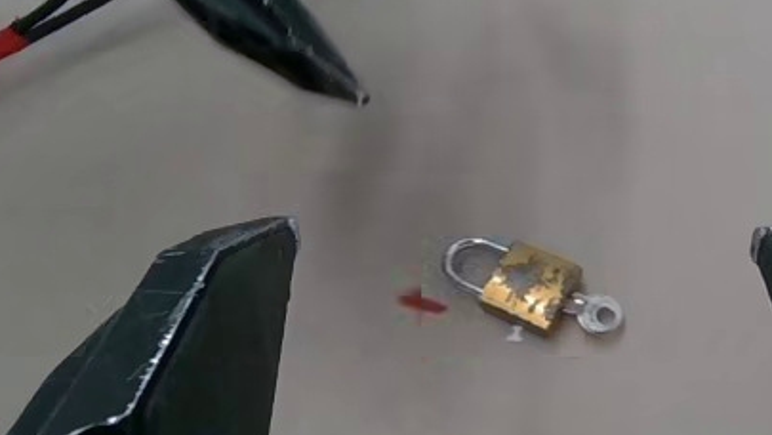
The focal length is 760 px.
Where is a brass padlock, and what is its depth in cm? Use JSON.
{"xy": [530, 289], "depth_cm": 22.7}
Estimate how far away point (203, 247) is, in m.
0.078
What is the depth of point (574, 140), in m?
0.276
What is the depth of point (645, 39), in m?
0.307
